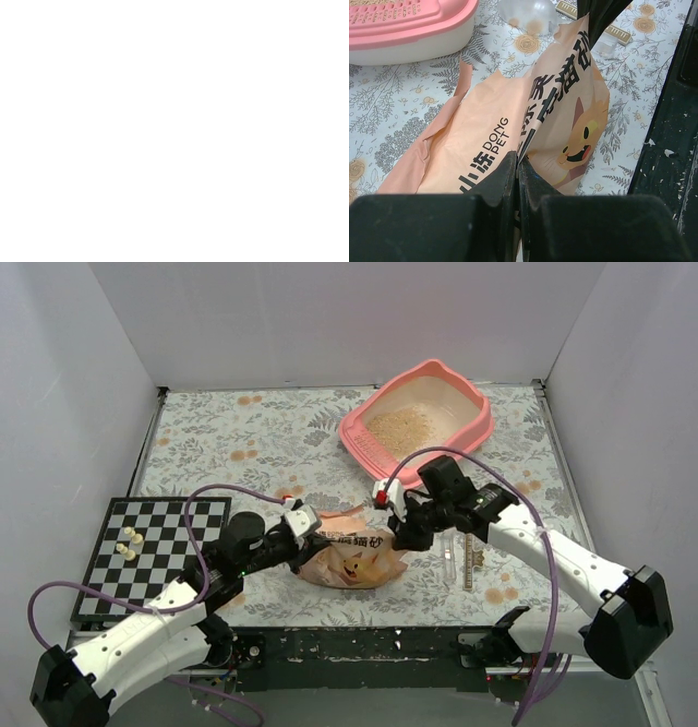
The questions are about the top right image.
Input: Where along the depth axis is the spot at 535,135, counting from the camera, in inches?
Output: 5.4 in.
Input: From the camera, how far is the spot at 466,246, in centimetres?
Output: 2.9 cm.
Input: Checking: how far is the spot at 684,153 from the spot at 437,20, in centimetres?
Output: 39.1 cm.
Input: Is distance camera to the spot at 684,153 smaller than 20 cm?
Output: No.
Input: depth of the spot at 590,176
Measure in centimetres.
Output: 29.1 cm.
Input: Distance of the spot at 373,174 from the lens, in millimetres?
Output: 297 mm.
